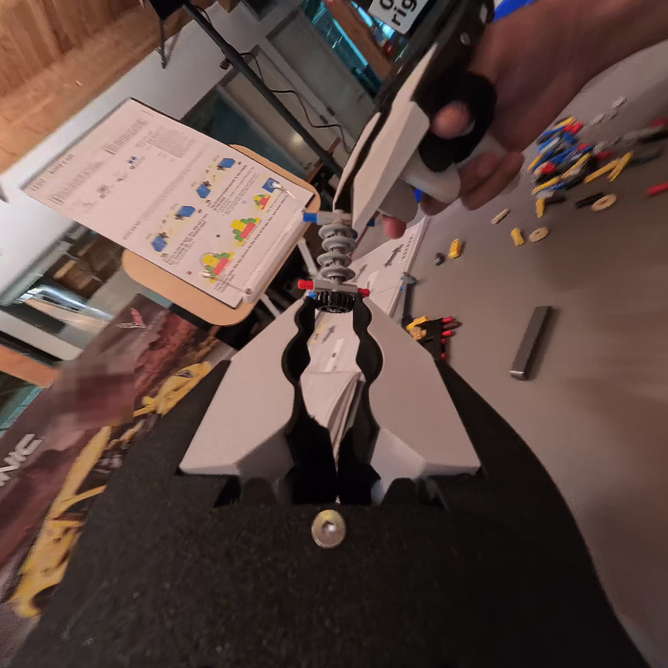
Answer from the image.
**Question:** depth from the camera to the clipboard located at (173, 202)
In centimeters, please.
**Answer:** 51.9 centimeters

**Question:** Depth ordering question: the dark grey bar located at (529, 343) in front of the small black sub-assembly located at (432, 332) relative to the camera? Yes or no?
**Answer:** yes

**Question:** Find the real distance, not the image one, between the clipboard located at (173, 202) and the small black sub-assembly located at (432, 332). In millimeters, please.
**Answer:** 526 millimeters

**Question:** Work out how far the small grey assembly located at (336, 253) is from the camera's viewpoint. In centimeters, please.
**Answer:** 14.8 centimeters

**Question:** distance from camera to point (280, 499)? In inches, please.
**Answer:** 9.0 inches

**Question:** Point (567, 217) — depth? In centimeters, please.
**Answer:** 22.4 centimeters

